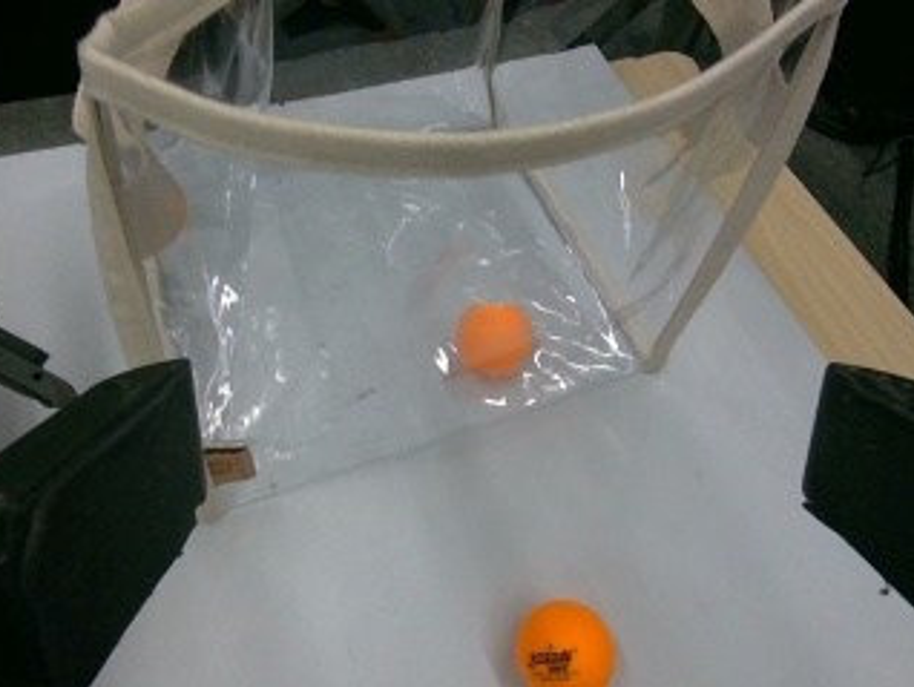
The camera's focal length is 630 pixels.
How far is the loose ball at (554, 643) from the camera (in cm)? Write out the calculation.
Real span ≈ 3.8 cm
Opposite edges: (515, 643), (613, 643)
Span in the image = 613 - 515 = 98 px
Depth = focal length × real span / span in the image = 630 × 3.8 / 98 = 24.4 cm
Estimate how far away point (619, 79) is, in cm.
46.6
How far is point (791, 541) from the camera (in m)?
0.306
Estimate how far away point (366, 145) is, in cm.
12.1
